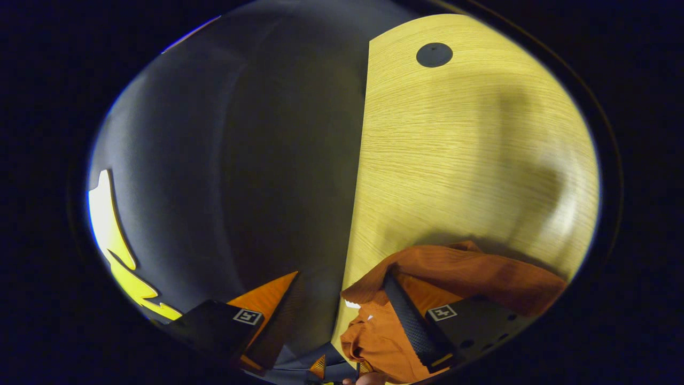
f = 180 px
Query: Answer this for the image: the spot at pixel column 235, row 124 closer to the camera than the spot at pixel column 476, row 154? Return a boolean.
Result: false
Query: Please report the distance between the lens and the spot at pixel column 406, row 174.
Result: 23.2 cm
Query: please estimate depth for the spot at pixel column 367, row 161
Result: 31.0 cm
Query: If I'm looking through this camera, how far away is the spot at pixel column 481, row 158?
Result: 13.2 cm
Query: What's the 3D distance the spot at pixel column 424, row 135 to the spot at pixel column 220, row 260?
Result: 34.1 cm
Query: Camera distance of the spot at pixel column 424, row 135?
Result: 19.8 cm
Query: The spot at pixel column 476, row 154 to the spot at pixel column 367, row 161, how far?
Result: 20.0 cm
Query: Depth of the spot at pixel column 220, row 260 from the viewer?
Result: 17.8 cm
